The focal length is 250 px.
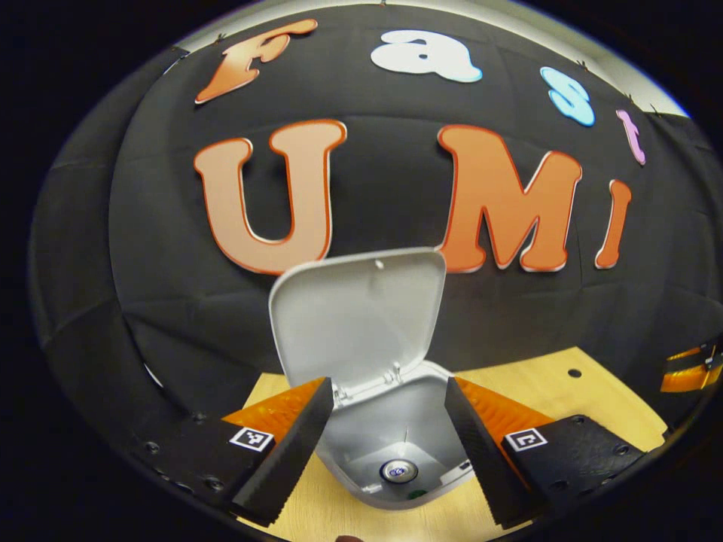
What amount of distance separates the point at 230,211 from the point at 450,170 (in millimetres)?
418

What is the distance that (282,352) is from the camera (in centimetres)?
21.1

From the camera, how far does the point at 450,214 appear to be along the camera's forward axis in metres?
0.402

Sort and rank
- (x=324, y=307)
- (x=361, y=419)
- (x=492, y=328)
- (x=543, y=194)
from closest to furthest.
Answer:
1. (x=324, y=307)
2. (x=361, y=419)
3. (x=543, y=194)
4. (x=492, y=328)

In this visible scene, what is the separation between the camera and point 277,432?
0.243 ft

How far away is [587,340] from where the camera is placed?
0.606 m

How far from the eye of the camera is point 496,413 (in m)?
0.080

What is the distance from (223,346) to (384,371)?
48.7 cm

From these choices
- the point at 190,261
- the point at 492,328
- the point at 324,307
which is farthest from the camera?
the point at 492,328

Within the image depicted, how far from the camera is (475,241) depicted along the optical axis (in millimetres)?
421

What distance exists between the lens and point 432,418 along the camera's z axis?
35.8 cm

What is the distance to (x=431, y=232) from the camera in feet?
1.369

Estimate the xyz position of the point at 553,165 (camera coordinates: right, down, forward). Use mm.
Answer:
(408, -274, 355)

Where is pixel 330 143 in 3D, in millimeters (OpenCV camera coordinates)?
(-58, -243, 353)

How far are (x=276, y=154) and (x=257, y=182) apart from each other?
6.7 cm

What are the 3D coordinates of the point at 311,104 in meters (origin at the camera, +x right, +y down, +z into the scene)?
(-0.101, -0.344, 0.334)

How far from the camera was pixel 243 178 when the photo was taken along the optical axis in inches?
15.20

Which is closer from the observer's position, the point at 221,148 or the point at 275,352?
the point at 221,148

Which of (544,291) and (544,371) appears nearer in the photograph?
(544,291)

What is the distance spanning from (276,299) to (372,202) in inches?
10.86

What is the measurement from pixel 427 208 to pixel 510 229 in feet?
0.602

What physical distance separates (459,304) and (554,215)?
1.063 feet

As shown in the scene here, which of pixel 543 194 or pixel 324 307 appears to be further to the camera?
pixel 543 194
